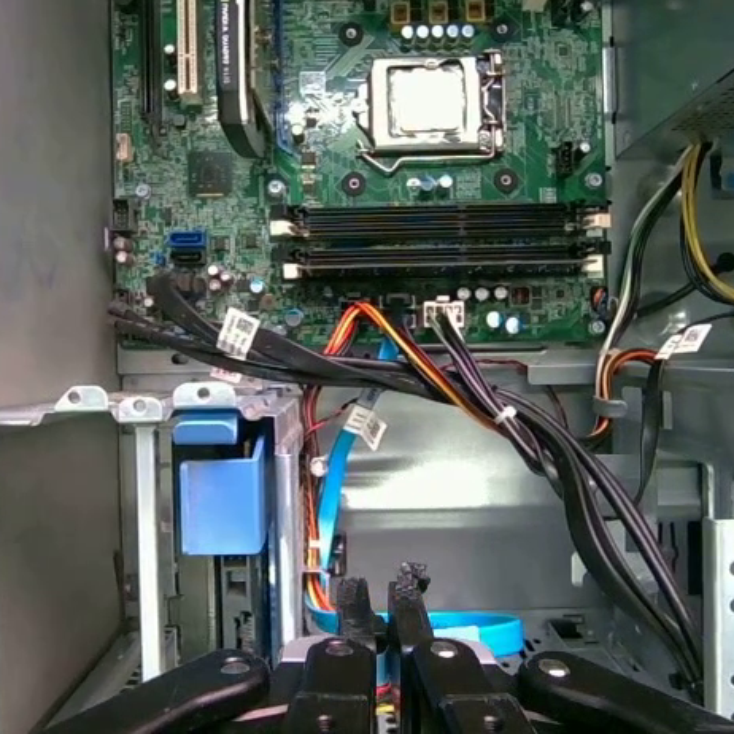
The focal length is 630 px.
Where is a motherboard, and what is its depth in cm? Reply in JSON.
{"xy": [339, 139], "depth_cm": 31.3}
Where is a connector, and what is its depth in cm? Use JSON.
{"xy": [540, 2], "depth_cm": 30.5}
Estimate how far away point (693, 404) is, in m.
0.237
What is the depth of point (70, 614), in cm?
25.8
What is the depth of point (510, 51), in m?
0.311
